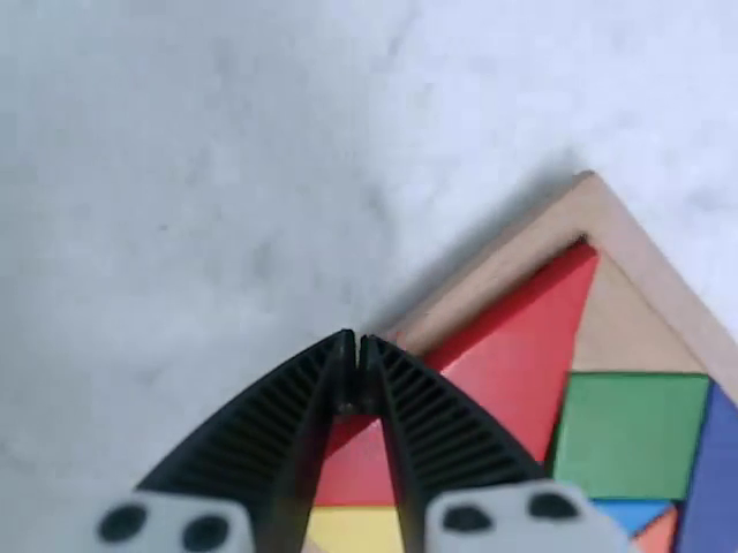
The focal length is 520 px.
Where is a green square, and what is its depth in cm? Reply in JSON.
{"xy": [632, 431], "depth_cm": 13.6}
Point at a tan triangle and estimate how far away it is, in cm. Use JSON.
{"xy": [623, 334], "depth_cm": 12.9}
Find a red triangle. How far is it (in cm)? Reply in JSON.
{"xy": [514, 351], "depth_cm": 12.7}
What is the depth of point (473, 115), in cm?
11.9
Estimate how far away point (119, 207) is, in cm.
12.1
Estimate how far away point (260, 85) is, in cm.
11.6
